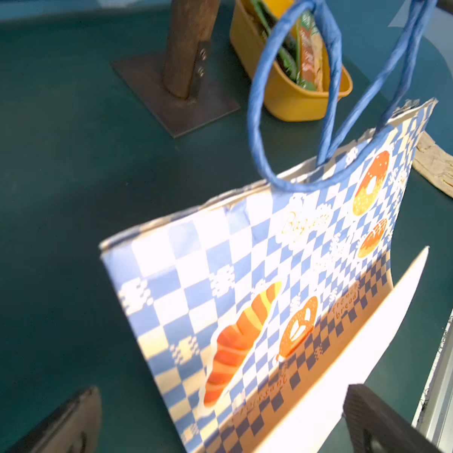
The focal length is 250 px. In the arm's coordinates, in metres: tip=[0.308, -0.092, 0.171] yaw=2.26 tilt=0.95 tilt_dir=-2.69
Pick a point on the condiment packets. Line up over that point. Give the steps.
Condiment packets: at (305, 51)
Spot straight below the gripper: (197, 375)
Gap right in the image: about 0.153 m
Gap up in the image: about 0.398 m
Image right, in the arm's axes = (cos(yaw), sin(yaw)) = (cos(2.26), sin(2.26)) = (-0.636, 0.772)
Image up, in the arm's axes = (-sin(yaw), cos(yaw)) = (-0.772, -0.636)
Move = gap right * image right + gap up * image up = 0.153 * (-0.636, 0.772) + 0.398 * (-0.772, -0.636) = (-0.405, -0.135) m
New position = tip + move = (0.308, -0.092) + (-0.405, -0.135) = (-0.097, -0.227) m
Distance to move = sqrt((-0.405)^2 + (-0.135)^2) = 0.427 m
Lined up before the move (within 0.02 m)? 0.427 >= 0.02, so no
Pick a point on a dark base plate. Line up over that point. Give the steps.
Dark base plate: at (180, 98)
Spot straight below the gripper: (197, 375)
Gap right in the image: about -0.016 m
Gap up in the image: about 0.320 m
Image right, in the arm's axes = (cos(yaw), sin(yaw)) = (cos(2.26), sin(2.26)) = (-0.636, 0.772)
Image up, in the arm's axes = (-sin(yaw), cos(yaw)) = (-0.772, -0.636)
Move = gap right * image right + gap up * image up = -0.016 * (-0.636, 0.772) + 0.320 * (-0.772, -0.636) = (-0.237, -0.216) m
New position = tip + move = (0.308, -0.092) + (-0.237, -0.216) = (0.071, -0.308) m
Distance to move = sqrt((-0.237)^2 + (-0.216)^2) = 0.321 m
Lined up before the move (within 0.02 m)? 0.321 >= 0.02, so no
